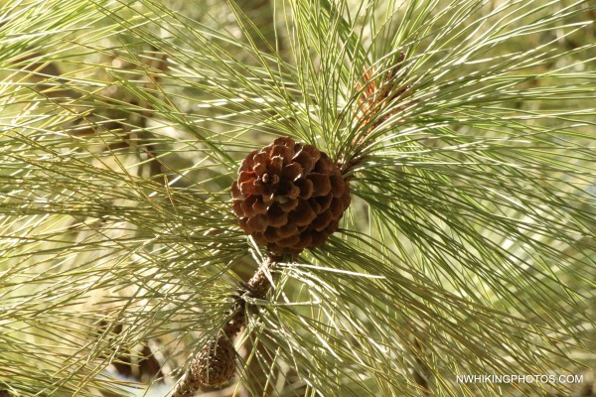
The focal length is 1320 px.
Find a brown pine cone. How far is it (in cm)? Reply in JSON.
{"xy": [289, 197], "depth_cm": 78.7}
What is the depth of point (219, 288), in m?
0.831
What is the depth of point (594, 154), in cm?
80.6
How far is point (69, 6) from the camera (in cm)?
90.4
